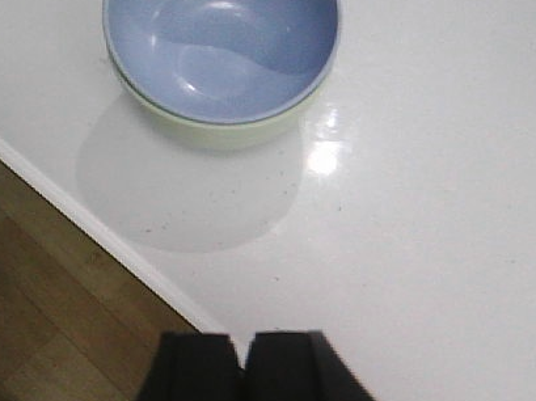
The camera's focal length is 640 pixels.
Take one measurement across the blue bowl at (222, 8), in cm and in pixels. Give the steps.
Real span ~ 13.3 cm
Opposite edges: (104, 18), (338, 18)
Span in the image = 338 - 104 = 234 px
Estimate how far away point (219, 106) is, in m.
0.41
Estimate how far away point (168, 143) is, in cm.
41.1
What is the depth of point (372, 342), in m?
0.35
